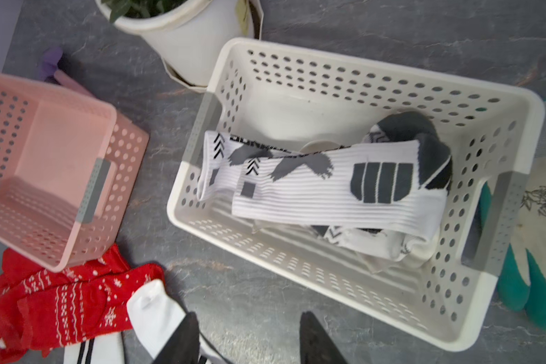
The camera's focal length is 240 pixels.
Question: Would the NumPy slice img[:, :img.shape[1] // 2] include the white sock near (155, 314)?
Answer: Yes.

Question: For a grab at the centre of this view, which way would the grab be too far relative to the white sock near (155, 314), right or left?
Answer: Right.

